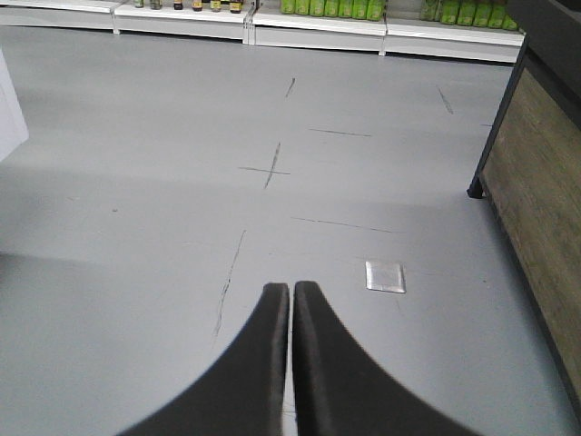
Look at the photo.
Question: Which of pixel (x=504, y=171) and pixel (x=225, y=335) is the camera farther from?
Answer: Pixel (x=504, y=171)

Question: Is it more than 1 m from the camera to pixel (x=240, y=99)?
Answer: Yep

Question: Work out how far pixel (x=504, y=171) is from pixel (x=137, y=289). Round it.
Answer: About 1.2 m

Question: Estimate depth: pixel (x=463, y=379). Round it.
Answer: About 1.1 m

